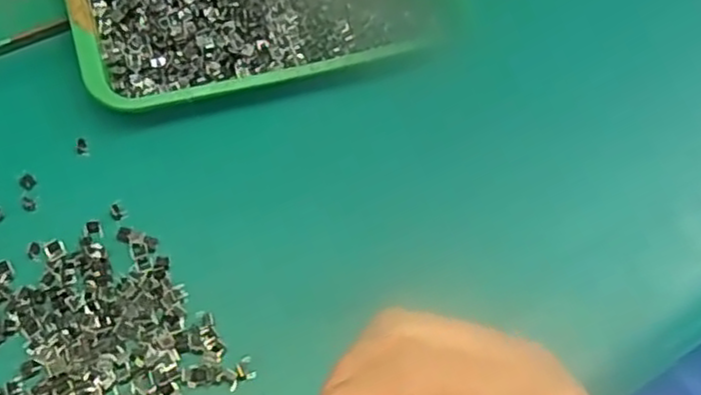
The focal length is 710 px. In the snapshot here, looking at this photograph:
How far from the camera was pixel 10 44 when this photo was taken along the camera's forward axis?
354mm

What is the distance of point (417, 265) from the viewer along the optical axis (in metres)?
0.375

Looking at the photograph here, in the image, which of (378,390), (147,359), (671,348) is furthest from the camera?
(671,348)

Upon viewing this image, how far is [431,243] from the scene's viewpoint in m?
0.376

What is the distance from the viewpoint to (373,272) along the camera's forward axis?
37.5cm

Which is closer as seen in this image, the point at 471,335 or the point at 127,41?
the point at 471,335

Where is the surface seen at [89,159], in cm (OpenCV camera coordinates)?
(-13.0, -1.9, 33.6)

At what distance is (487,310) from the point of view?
35.2 centimetres

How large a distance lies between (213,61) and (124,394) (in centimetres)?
17.2

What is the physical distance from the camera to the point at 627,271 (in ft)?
1.162

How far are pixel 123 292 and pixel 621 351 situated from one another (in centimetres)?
22.4

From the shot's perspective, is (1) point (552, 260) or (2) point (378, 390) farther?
(1) point (552, 260)

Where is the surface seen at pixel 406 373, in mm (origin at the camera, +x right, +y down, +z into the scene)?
(15, 50, 209)

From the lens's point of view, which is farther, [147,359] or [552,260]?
[552,260]

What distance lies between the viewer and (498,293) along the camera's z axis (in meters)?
0.355

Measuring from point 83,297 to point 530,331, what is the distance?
8.04 inches

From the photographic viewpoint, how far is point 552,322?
1.129ft

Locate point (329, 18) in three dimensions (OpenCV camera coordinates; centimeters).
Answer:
(-1.3, -9.7, 38.1)

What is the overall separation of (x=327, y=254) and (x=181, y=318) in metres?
0.098

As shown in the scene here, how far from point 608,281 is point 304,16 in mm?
198

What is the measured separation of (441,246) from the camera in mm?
376

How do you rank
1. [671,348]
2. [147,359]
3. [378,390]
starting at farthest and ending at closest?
[671,348], [147,359], [378,390]

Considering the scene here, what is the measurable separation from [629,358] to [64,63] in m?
0.309
